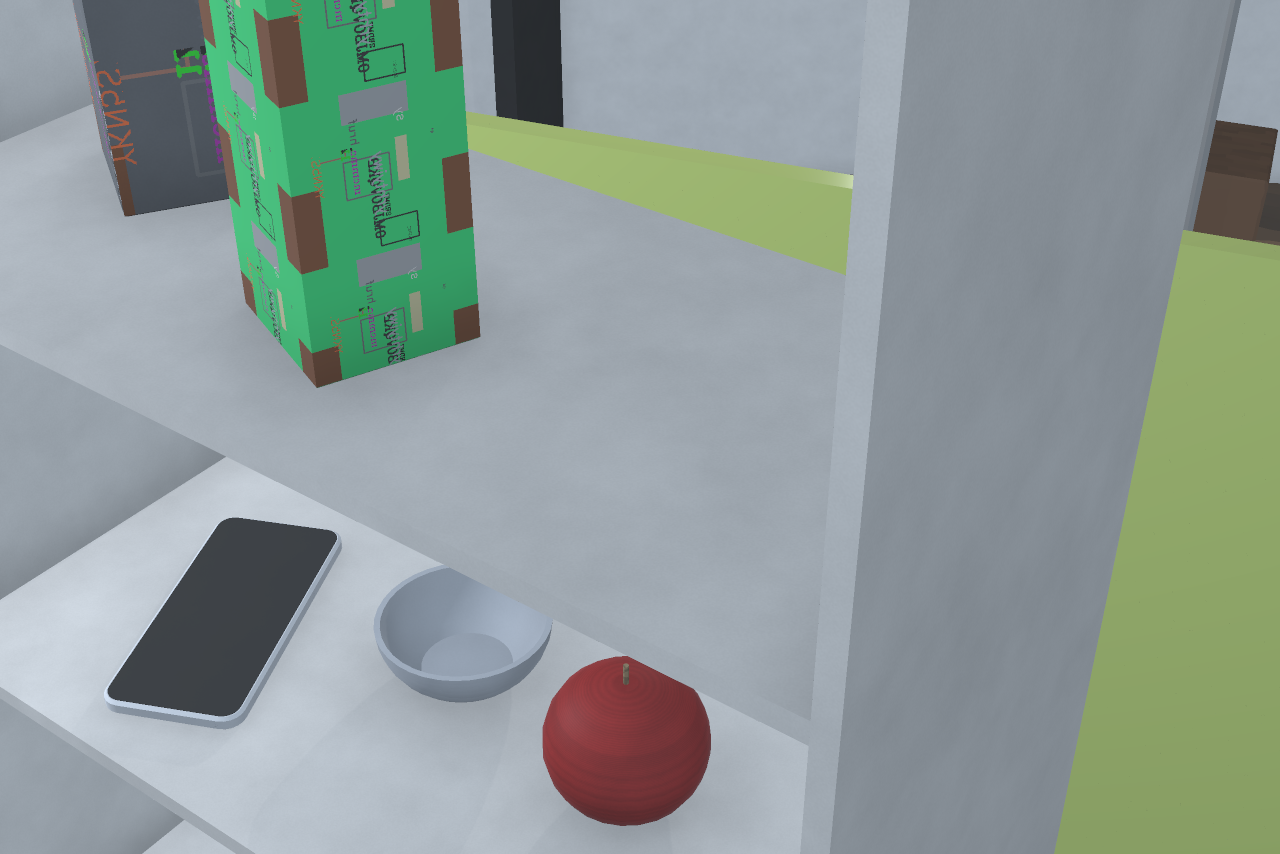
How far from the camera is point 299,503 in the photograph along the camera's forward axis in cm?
94.8

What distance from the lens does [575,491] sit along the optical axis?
56.4cm

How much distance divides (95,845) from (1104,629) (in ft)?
2.365

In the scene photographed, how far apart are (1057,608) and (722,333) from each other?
16.2 centimetres

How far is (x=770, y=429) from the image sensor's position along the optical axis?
0.593m

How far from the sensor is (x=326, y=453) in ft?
1.908

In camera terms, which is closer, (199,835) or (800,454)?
(800,454)

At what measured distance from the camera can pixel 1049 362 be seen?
51.1 centimetres

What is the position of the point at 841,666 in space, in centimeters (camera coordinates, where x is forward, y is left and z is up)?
(45.6, -5.5, -6.5)

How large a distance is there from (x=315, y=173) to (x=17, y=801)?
1.742ft

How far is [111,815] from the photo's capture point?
1.010 m

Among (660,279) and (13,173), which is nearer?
(660,279)

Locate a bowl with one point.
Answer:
[458,636]

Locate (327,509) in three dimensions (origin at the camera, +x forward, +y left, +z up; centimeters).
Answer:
(94.4, 17.5, -4.6)

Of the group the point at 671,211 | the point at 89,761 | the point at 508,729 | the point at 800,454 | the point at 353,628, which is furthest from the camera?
the point at 671,211

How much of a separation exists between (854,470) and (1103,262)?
0.491 ft

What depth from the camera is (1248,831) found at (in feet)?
4.278

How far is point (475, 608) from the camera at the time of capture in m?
0.856
